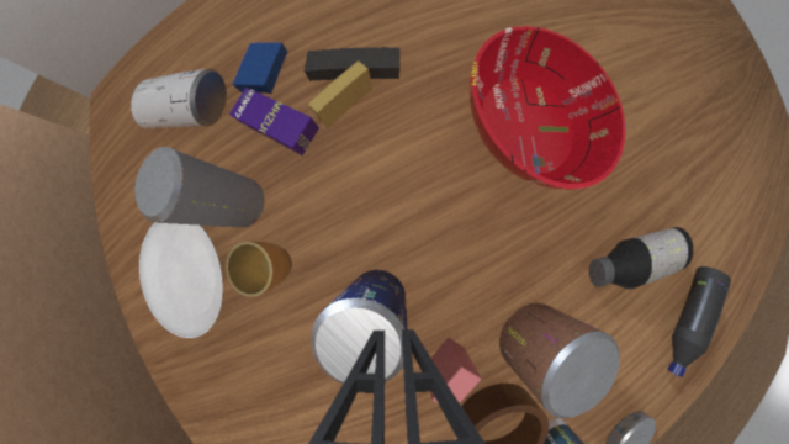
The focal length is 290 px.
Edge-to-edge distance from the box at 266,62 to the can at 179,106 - 1.5 cm
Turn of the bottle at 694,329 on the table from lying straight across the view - 61 degrees
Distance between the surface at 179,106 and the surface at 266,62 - 10.8 cm
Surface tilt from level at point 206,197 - 90 degrees
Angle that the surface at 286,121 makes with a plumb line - 90 degrees
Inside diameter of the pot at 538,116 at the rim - 15.5 cm
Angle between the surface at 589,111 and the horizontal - 67 degrees
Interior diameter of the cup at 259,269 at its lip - 4.2 cm
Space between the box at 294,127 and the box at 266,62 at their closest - 0.7 cm
